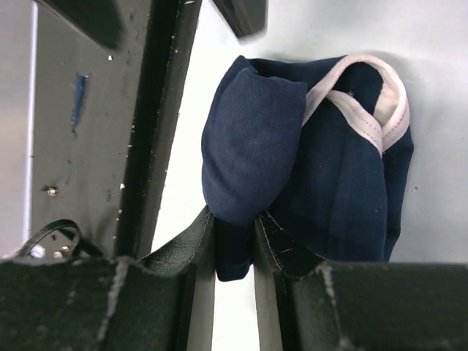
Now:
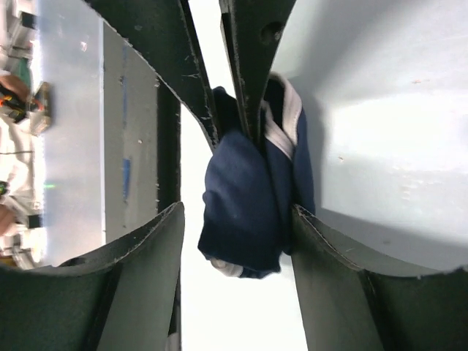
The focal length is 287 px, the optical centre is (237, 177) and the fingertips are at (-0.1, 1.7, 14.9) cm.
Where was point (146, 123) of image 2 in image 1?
[125, 37]
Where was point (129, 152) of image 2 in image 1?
[87, 67]
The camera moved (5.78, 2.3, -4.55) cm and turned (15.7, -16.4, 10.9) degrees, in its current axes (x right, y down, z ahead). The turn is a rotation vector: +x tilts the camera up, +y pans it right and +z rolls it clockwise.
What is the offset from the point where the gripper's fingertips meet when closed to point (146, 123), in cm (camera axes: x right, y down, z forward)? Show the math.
Match in image 1: (125, 37)
Lens distortion: small
With the camera's turn undone = (125, 37) rotated by (-15.7, 16.4, -10.9) degrees = (203, 144)
Parallax in x = 203 - 146 = 57 px
Pixels from centre = 203 - 237 = -34 px
Depth = (focal length × move right - pixels from centre × move ahead) / parallax = (287 × 5.78 - (-34) × (-4.55)) / 57 = (1658.86 - 154.7) / 57 = 1504.16 / 57 = 26.4 cm
Right of the camera = (x - centre x) × depth / focal length = (146 - 237) × 26.4 / 287 = -8.4 cm
Down from the camera = (y - centre y) × depth / focal length = (123 - 177) × 26.4 / 287 = -5.0 cm
Offset = (right, down, depth) - fingertips = (-8.4, -5.0, 26.4) - (-0.1, 1.7, 14.9) = (-8.3, -6.7, 11.5) cm
Is that point where the fingertips would close? no
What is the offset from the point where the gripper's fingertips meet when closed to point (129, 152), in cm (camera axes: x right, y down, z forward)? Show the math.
Match in image 1: (87, 67)
Lens distortion: small
With the camera's turn undone = (87, 67) rotated by (-15.7, 16.4, -10.9) degrees = (177, 175)
Parallax in x = 177 - 129 = 48 px
Pixels from centre = 177 - 237 = -60 px
Depth = (focal length × move right - pixels from centre × move ahead) / parallax = (287 × 5.78 - (-60) × (-4.55)) / 48 = (1658.86 - 273) / 48 = 1385.86 / 48 = 28.9 cm
Right of the camera = (x - centre x) × depth / focal length = (129 - 237) × 28.9 / 287 = -10.9 cm
Down from the camera = (y - centre y) × depth / focal length = (152 - 177) × 28.9 / 287 = -2.5 cm
Offset = (right, down, depth) - fingertips = (-10.9, -2.5, 28.9) - (-0.1, 1.7, 14.9) = (-10.8, -4.2, 14.0) cm
Is that point where the fingertips would close? no
